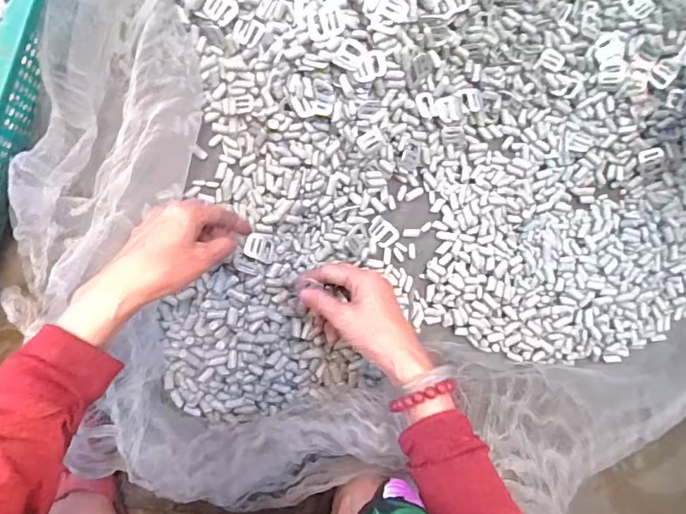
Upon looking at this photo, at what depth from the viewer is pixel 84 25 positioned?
1.306 ft

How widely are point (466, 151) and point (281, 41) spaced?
23.5cm

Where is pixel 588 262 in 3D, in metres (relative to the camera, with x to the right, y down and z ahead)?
(0.276, 0.007, 0.537)

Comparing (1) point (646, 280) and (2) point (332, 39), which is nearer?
(2) point (332, 39)

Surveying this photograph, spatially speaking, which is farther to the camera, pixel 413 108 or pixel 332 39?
pixel 413 108

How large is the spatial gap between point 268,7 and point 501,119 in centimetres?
28.2

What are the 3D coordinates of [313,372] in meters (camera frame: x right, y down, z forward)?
(-0.030, 0.119, 0.490)

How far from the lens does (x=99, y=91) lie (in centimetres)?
42.1

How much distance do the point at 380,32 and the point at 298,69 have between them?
86 mm

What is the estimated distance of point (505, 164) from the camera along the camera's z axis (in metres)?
0.55

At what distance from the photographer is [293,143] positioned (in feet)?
1.68

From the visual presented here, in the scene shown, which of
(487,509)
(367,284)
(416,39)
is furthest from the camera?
(416,39)

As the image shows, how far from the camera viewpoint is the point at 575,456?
0.52 meters

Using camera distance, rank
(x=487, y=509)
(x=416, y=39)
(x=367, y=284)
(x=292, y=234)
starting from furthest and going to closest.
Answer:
(x=292, y=234), (x=416, y=39), (x=367, y=284), (x=487, y=509)

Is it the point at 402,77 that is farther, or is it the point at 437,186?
the point at 437,186

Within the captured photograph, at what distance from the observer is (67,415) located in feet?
0.98

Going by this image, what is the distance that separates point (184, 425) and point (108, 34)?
0.36 meters

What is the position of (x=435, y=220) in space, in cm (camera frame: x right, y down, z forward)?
(10.6, -4.2, 54.8)

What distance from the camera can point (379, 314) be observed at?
1.288 feet

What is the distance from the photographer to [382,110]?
19.12 inches

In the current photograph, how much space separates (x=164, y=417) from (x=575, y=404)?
0.42m

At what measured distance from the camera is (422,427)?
36.4 centimetres

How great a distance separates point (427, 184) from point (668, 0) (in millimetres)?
345
